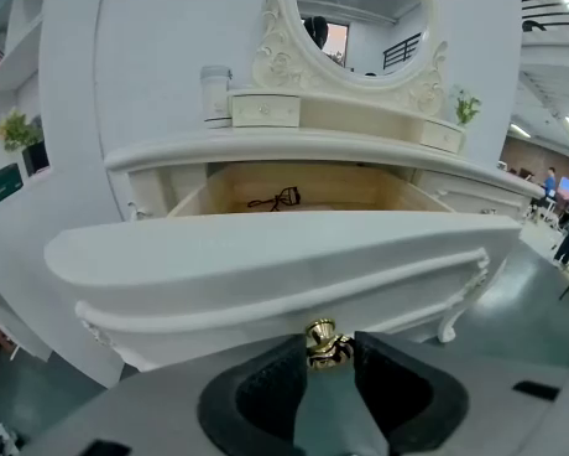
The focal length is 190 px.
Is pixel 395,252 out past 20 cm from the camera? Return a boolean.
false

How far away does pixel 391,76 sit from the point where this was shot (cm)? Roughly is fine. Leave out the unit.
45

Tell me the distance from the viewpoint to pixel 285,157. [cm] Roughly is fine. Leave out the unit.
22

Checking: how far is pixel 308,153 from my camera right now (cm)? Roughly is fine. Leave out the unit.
22

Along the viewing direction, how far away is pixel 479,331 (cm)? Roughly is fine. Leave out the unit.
50

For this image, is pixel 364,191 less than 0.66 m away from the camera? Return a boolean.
true

